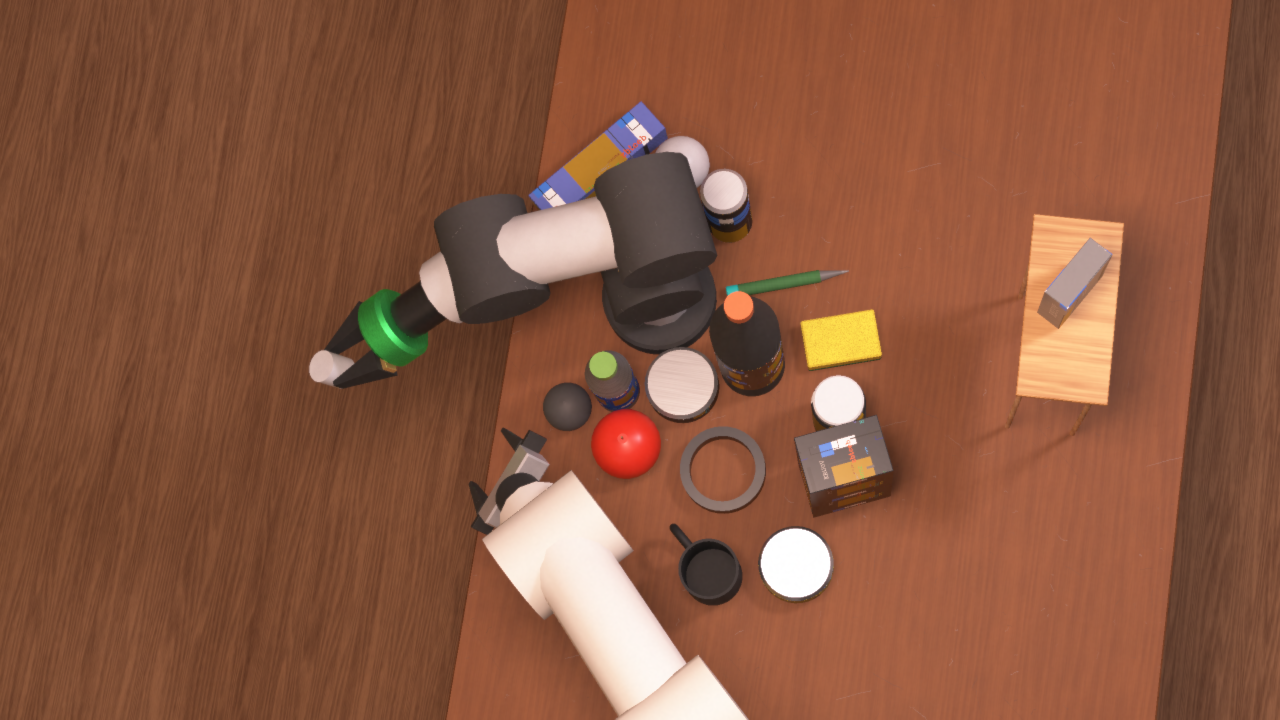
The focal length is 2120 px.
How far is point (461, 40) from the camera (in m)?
3.311
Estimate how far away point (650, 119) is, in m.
2.510
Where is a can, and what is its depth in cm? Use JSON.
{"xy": [726, 205], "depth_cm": 238.3}
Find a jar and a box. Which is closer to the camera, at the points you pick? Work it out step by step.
Jar: at (837, 402), depth ≈ 233.7 cm
Box: at (1074, 283), depth ≈ 208.1 cm
Comparison: 208.1 < 233.7
Answer: box
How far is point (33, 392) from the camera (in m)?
3.262
